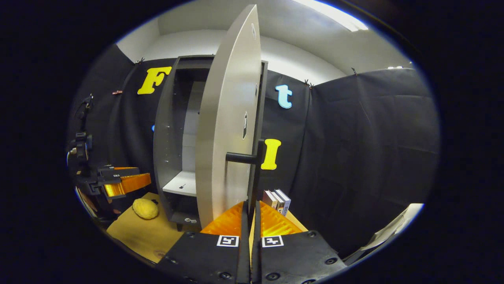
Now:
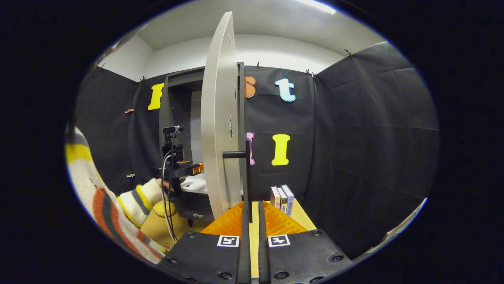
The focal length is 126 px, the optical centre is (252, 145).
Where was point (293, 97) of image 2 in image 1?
[290, 104]
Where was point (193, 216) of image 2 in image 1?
[184, 221]
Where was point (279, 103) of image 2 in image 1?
[275, 108]
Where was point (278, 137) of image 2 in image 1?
[270, 142]
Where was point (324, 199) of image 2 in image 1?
[307, 204]
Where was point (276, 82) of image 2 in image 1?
[276, 87]
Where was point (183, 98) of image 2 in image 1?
[183, 86]
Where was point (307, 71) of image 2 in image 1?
[306, 81]
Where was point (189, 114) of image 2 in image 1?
[186, 105]
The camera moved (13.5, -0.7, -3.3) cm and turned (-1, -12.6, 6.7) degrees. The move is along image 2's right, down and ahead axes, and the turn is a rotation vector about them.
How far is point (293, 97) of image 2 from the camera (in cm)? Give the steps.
Same point in image 1: (290, 104)
Lens distortion: too large to triangulate
Estimated depth: about 89.4 cm
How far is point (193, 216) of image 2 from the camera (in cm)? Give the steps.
Same point in image 1: (184, 221)
Lens distortion: too large to triangulate
Estimated depth: about 49.0 cm
